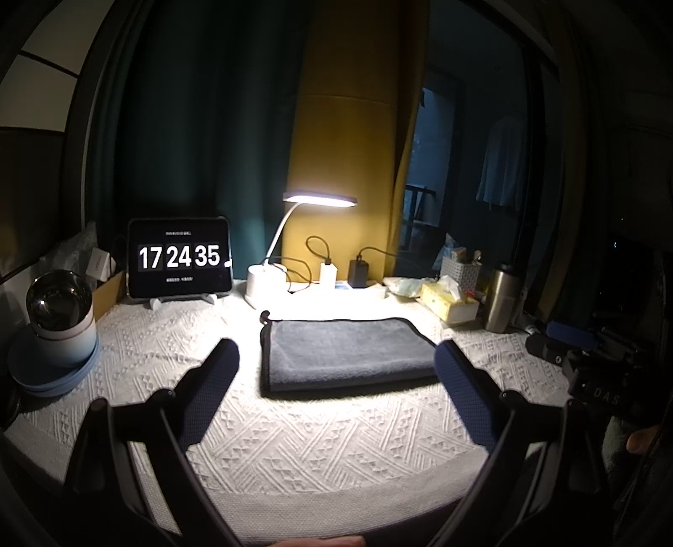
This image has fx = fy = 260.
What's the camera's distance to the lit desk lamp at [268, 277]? 56.3 centimetres
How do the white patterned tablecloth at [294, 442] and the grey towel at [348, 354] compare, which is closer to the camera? the white patterned tablecloth
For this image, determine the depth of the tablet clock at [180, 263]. 50.0 centimetres
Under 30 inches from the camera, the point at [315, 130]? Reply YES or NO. YES
